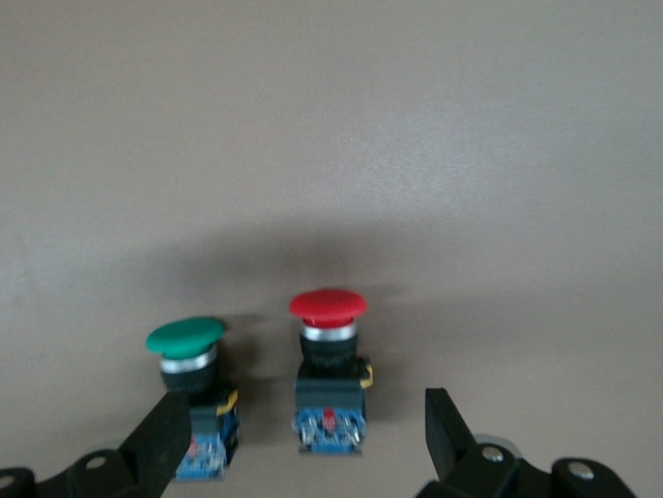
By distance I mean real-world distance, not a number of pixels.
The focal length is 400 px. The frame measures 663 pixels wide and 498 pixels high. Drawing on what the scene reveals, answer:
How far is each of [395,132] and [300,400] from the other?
0.14 metres

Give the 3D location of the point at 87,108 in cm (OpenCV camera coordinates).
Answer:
(-13.4, -7.7, 21.6)

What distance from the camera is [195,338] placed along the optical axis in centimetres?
20.3

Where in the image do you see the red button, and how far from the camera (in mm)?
(329, 375), 201 mm

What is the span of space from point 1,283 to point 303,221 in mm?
179

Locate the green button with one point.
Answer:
(192, 389)

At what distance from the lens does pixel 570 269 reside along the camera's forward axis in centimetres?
20.9

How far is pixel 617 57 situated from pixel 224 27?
7.87 inches

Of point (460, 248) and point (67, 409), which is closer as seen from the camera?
point (460, 248)

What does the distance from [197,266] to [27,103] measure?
0.422 feet

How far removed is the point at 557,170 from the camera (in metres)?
0.20

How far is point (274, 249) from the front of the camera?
218mm

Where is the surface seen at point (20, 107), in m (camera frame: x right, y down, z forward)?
(-0.172, -0.079, 0.218)

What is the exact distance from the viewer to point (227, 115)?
212 millimetres

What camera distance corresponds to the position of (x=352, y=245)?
8.48 inches

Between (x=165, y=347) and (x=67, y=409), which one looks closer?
(x=165, y=347)

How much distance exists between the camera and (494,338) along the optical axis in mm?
215

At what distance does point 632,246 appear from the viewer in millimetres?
206
